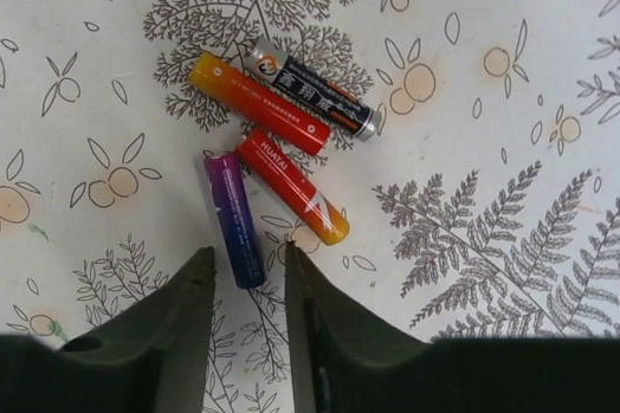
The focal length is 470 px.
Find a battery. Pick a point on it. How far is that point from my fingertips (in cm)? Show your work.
Where the fingertips would meet: pixel (249, 256), depth ~ 14.9 cm
Battery: pixel (267, 62), depth ~ 12.8 cm
Ahead = object depth - fingertip depth = 12.8 - 14.9 = -2.1 cm
Right of the fingertips ~ 0.5 cm
Down from the fingertips ~ -5.6 cm
Straight-line distance = sqrt(ahead**2 + right**2 + down**2) = sqrt((-2.1)**2 + 0.5**2 + (-5.6)**2) = 6.0 cm
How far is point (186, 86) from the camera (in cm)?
13.8
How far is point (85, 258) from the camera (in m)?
0.151
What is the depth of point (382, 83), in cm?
14.0
